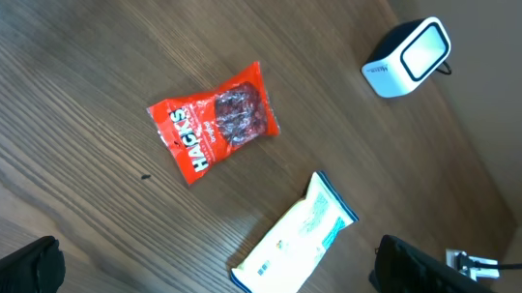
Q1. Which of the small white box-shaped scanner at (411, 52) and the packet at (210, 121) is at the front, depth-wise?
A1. The packet

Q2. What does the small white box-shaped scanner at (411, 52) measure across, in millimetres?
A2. 99 mm

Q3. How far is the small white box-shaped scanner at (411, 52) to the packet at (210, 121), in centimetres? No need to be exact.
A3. 37 cm

